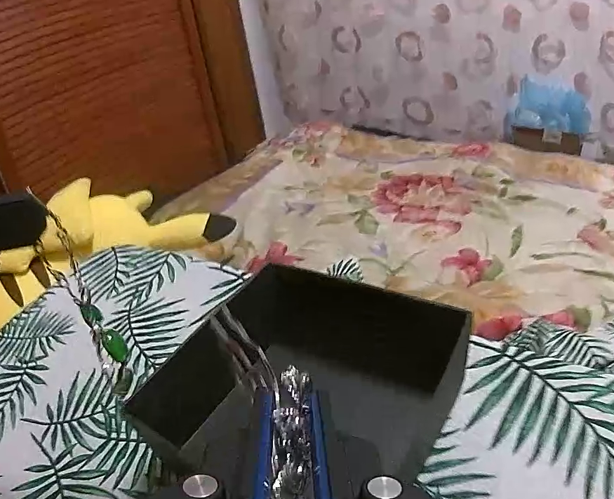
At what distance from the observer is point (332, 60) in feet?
6.704

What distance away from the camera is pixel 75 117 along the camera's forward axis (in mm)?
927

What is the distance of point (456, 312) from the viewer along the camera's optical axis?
20.1 cm

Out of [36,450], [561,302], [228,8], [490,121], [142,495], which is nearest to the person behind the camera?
[142,495]

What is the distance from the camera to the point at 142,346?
30.5 centimetres

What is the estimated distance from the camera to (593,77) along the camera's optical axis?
145.4 centimetres

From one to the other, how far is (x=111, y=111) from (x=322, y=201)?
605 mm

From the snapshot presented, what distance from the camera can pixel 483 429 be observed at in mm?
202

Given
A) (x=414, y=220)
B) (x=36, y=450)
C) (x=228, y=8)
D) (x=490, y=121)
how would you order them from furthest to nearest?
1. (x=228, y=8)
2. (x=490, y=121)
3. (x=414, y=220)
4. (x=36, y=450)

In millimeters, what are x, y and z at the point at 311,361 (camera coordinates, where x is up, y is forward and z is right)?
(-69, 264, 3)

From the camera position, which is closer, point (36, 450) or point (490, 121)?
point (36, 450)

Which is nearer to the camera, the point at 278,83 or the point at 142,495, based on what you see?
the point at 142,495

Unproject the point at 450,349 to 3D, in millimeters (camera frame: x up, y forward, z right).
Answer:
(-49, 208, 73)

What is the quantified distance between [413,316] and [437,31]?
6.227 feet

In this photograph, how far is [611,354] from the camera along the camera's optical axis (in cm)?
44.5

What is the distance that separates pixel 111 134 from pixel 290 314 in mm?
980

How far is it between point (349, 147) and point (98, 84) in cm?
77.5

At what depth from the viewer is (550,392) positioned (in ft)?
0.692

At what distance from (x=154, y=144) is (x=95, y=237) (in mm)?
562

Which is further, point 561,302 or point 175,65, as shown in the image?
point 175,65

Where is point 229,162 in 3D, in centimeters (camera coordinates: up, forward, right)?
(30.5, 146.8, -26.4)

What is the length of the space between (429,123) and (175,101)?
125.6cm

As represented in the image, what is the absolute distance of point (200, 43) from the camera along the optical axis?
1.236 m
